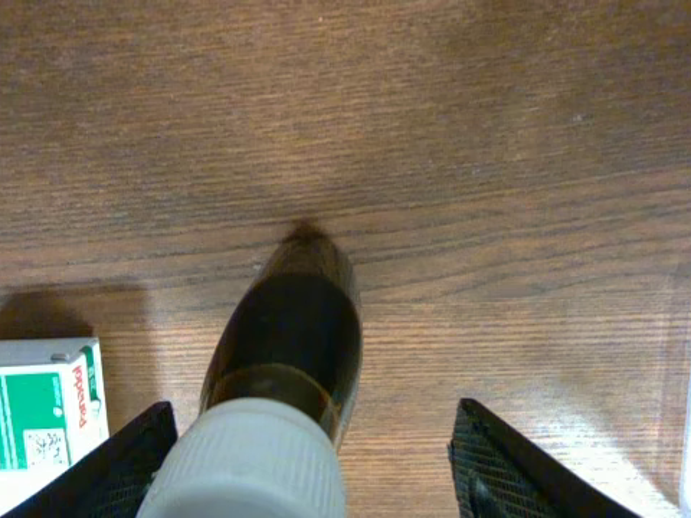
(1) Camera-to-spot at 248,187 range?
Solution: 16.3 centimetres
(2) How much more distant from the viewpoint is the spot at 566,455 than the spot at 498,485?
Solution: 11.1 centimetres
(3) Find the depth of the spot at 621,369.
Solution: 17.7 centimetres
(4) The spot at 310,55 vs the spot at 524,491, which is nearer the lens?
Solution: the spot at 524,491
(5) How far does the camera sit from the spot at 137,266?
Solution: 16.9 centimetres
